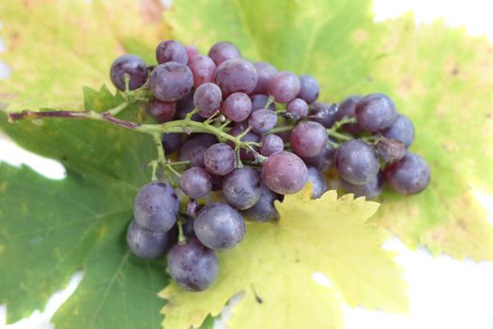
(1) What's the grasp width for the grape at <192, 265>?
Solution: About 1.7 cm, judging by the image.
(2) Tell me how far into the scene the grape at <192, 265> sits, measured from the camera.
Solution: Around 23.4 cm.
